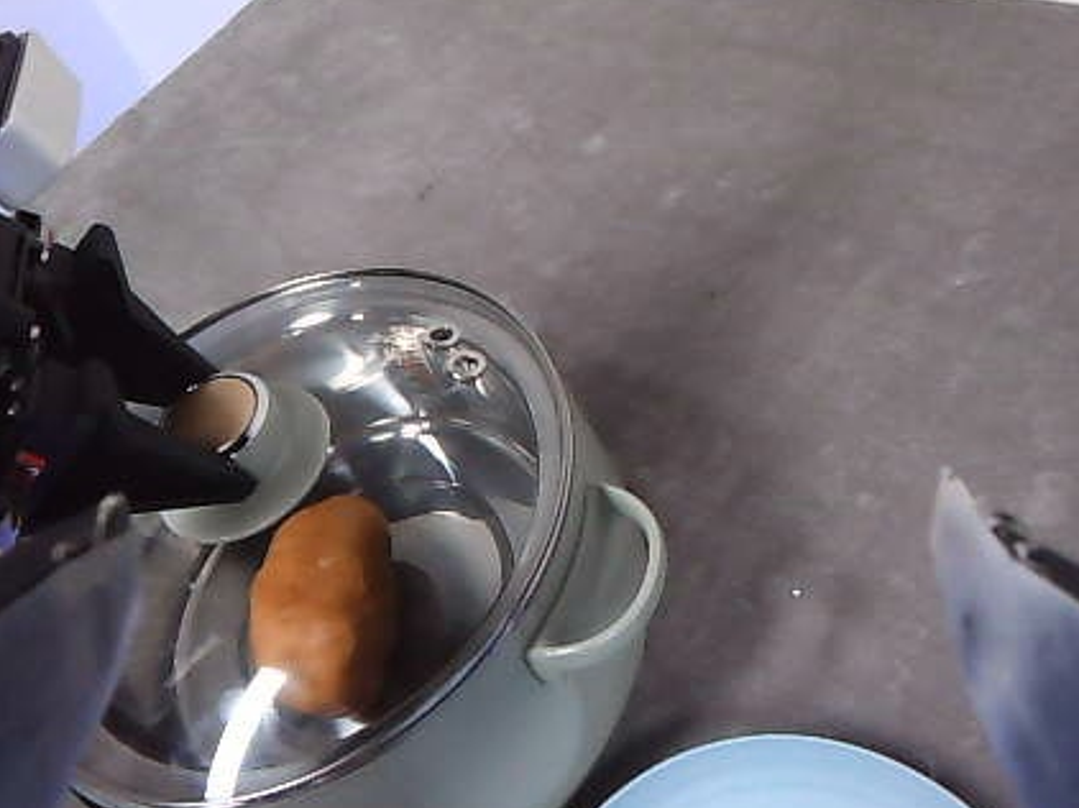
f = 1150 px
The distance between the camera and the lid near [451, 420] comes out to 0.53 m.
At its longest, the potato near [326, 581] measures roughly 0.09 m.
The potato near [326, 581] has a width of 0.06 m.
